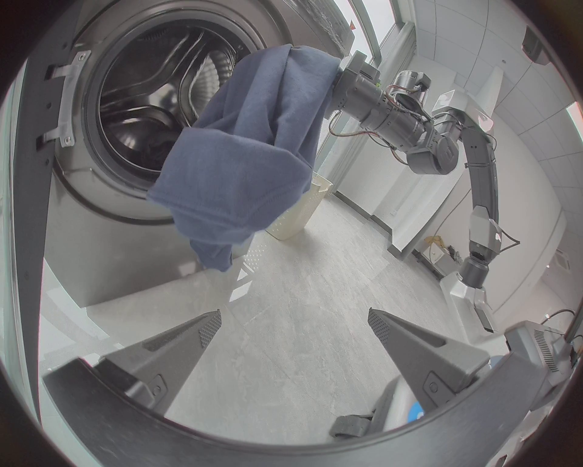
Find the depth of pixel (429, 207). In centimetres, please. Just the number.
131.5
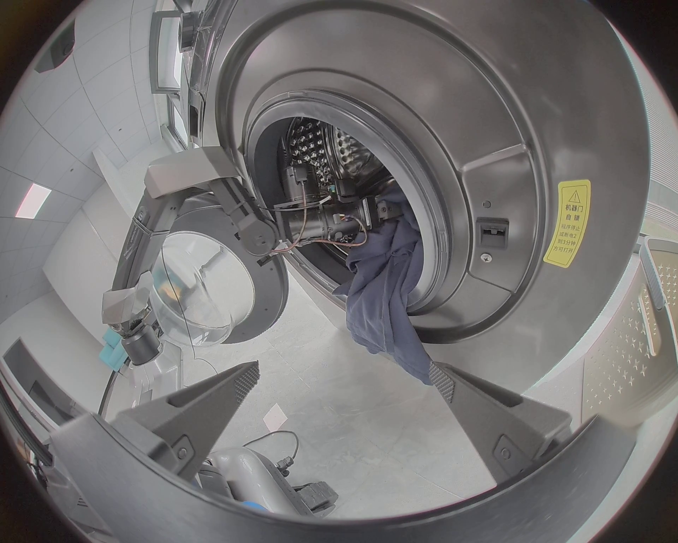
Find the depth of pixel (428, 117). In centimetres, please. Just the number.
7.8
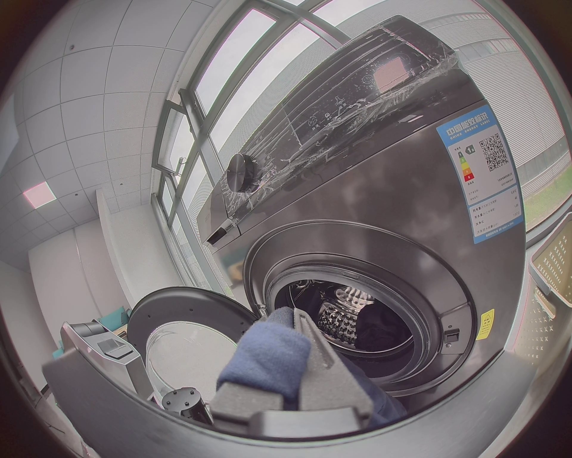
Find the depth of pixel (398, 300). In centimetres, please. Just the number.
16.4
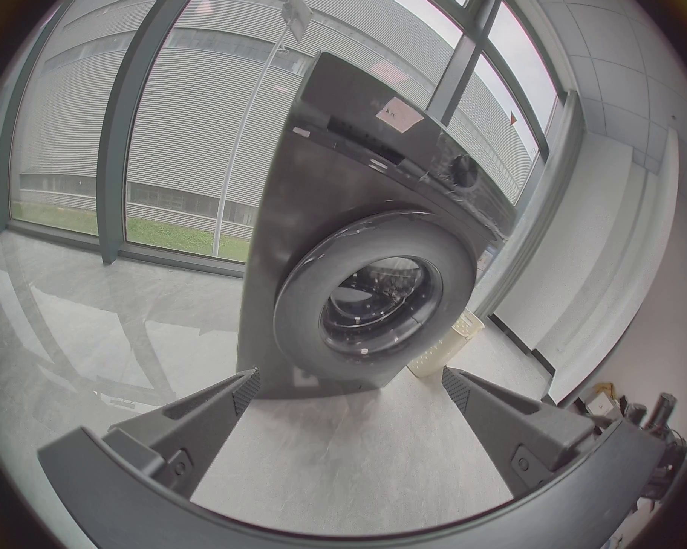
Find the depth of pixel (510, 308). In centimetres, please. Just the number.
197.9
